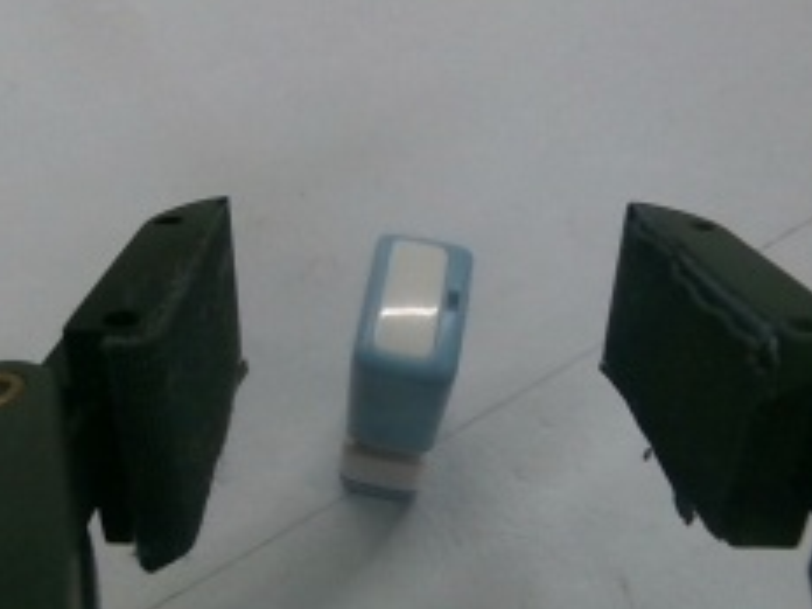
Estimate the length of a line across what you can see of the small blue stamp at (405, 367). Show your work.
Real size ~ 1.4 cm
Endpoints: (352, 357), (455, 377)
Size in pixels = sqrt((455 - 352)**2 + (377 - 357)**2) = 105 px
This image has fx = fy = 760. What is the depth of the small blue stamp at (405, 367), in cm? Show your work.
Depth = focal length * real size / size in pixels = 760 * 1.4 / 105 = 10.1 cm
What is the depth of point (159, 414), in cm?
7.9
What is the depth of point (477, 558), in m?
0.144
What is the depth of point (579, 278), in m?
0.171
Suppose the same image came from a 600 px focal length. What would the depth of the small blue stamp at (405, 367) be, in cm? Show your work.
Depth = focal length * real size / size in pixels = 600 * 1.4 / 105 = 8.0 cm
